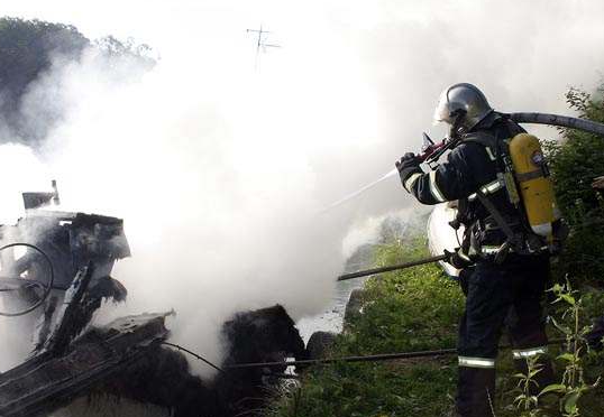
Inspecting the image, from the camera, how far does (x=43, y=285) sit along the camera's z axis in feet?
15.8

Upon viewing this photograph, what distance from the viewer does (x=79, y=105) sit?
32.3ft

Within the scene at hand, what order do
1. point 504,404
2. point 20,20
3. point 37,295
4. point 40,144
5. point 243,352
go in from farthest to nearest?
1. point 20,20
2. point 40,144
3. point 243,352
4. point 37,295
5. point 504,404

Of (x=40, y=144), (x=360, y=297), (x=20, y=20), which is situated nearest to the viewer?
(x=360, y=297)

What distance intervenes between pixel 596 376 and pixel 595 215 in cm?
344

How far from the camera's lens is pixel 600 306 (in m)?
3.52

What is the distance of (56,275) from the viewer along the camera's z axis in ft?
17.7

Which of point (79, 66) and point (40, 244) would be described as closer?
point (40, 244)

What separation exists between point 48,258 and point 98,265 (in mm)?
385

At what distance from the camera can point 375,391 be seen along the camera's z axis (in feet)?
15.9

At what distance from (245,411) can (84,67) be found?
7970 millimetres

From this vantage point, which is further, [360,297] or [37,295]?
[360,297]

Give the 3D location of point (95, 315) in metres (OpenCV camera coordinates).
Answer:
(-1.79, 0.94, 5.26)

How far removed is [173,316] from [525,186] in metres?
3.86

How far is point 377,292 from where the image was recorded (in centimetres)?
823

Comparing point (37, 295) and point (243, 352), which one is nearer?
point (37, 295)

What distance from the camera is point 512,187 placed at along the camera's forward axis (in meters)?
3.78

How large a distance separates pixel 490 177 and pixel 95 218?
10.7 ft

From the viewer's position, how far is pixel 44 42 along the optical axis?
3426 centimetres

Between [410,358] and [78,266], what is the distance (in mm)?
3070

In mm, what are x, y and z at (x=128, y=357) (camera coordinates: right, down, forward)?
(-1428, 1228, 4958)

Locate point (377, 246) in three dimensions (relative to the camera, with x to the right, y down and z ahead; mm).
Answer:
(1483, 736, 11627)

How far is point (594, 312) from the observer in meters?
3.64
